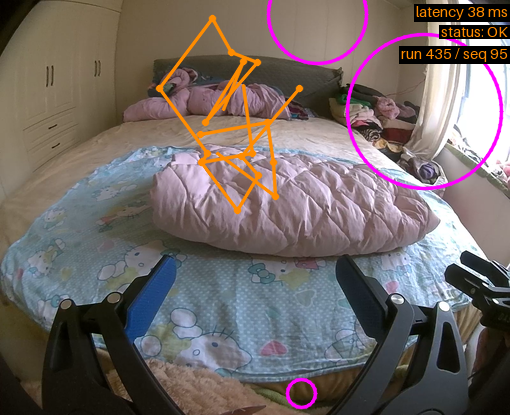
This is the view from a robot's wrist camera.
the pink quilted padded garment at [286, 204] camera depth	28.9 cm
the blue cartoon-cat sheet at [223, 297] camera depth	23.8 cm
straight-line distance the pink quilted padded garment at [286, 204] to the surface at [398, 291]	25.4 cm
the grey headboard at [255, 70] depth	171.8 cm
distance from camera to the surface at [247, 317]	21.7 cm
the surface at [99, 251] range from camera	24.6 cm
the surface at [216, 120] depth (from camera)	119.5 cm
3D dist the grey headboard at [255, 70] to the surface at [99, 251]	209.4 cm
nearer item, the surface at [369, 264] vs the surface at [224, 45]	The surface at [369, 264]
